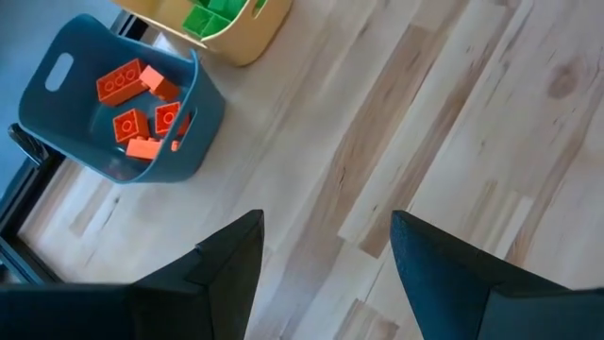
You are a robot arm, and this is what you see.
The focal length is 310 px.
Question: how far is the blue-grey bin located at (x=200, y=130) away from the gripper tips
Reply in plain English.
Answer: About 251 mm straight-line.

